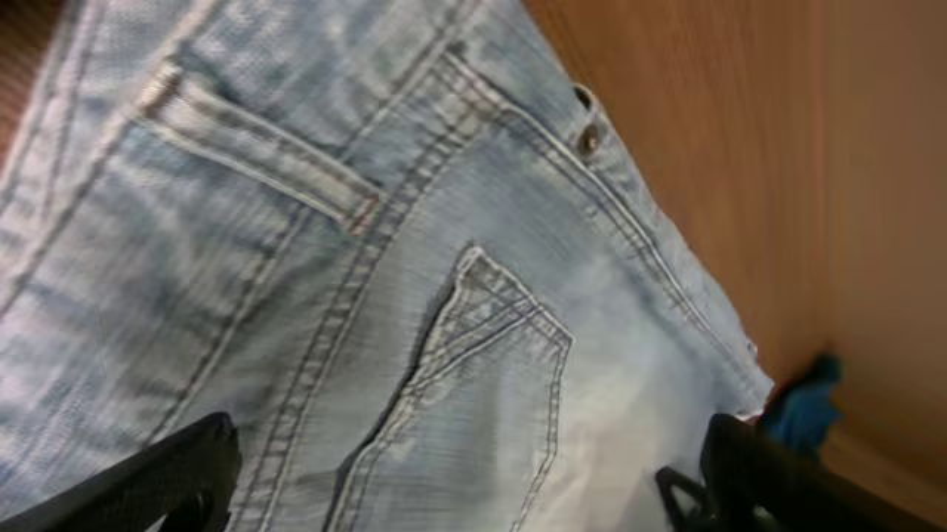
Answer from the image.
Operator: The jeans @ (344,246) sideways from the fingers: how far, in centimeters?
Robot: It's 4.5 centimeters left.
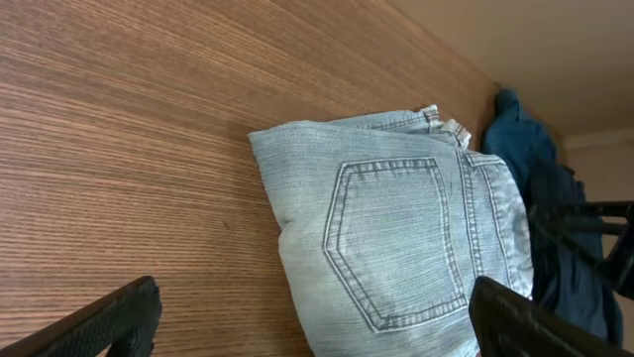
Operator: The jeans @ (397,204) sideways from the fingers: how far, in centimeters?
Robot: It's 6.4 centimeters right.
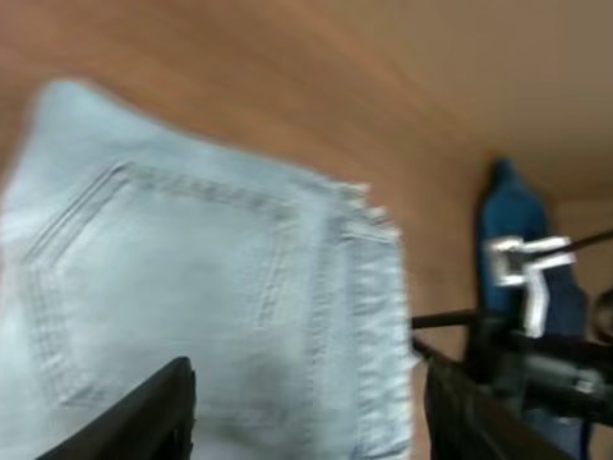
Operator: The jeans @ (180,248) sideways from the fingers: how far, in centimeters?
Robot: It's 8.5 centimeters left.
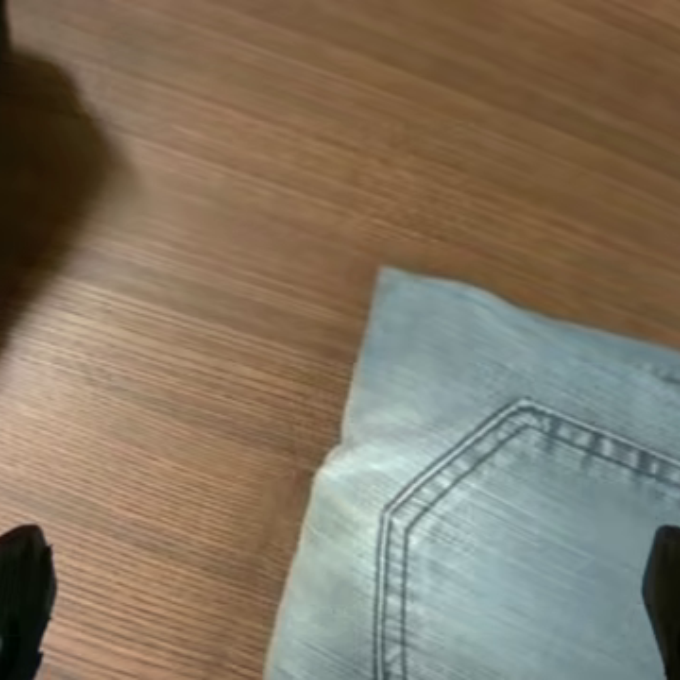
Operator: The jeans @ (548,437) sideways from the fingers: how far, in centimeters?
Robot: It's 8.3 centimeters right.
